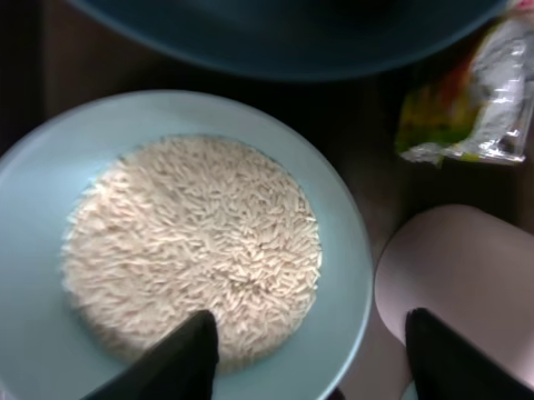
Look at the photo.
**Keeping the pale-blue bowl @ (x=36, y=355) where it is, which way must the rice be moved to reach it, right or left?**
left

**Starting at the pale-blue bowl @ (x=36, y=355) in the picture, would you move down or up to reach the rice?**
up

